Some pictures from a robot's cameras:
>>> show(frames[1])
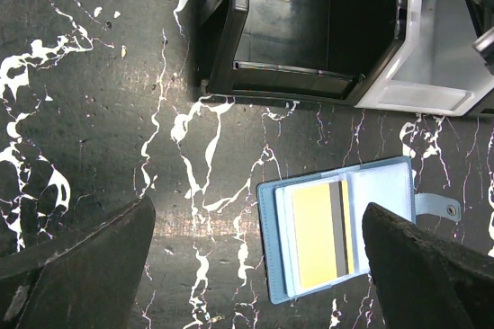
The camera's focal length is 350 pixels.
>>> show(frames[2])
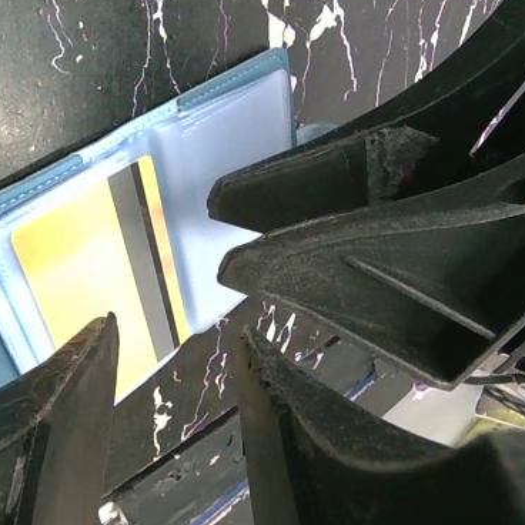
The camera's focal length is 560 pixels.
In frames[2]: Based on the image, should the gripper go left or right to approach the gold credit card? Left
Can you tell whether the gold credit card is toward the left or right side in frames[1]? Right
